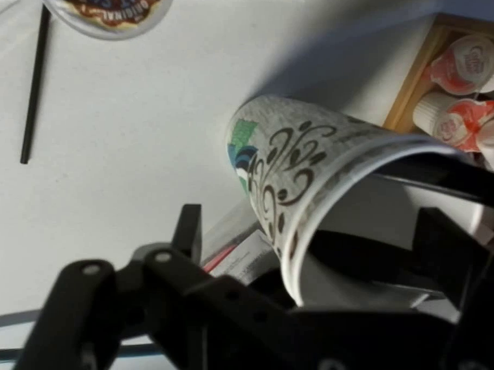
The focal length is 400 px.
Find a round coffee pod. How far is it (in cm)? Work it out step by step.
Location: (108, 2)
Edges: (49, 10), (168, 10)
Span in pixels = 168 - 49 = 119 px
Physical span ≈ 4.3 cm
Distance = focal length * physical span / span in pixels = 400 * 4.3 / 119 = 14.5 cm
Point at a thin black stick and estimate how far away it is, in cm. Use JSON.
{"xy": [34, 84], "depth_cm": 19.8}
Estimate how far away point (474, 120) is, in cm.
26.1
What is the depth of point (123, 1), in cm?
15.1
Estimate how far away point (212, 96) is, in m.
0.23
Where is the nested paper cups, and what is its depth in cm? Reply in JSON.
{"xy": [278, 159], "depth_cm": 17.5}
